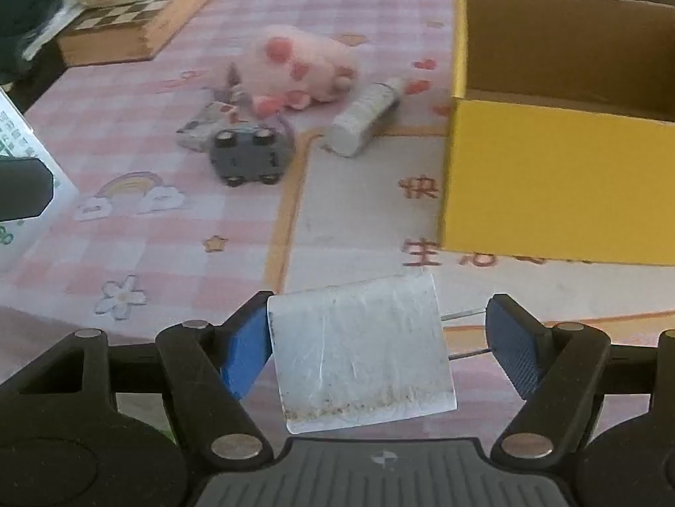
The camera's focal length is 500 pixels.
Looking through the camera, which side of the toy car does the white bottle at (365, 118) sit on, right or left?
right
First claim: the small whitish block at (361, 353) is nearer the camera than the toy car. Second claim: the toy car is nearer the camera than the small whitish block at (361, 353). Which is false, the second claim or the first claim?
the second claim
With the camera looking straight north, which compass direction, west or east, leads from the toy car toward the white bottle at (365, 118)?
east
Moving straight at a fixed speed, which of the small whitish block at (361, 353) or the toy car would take the camera more seconds to touch?
the toy car
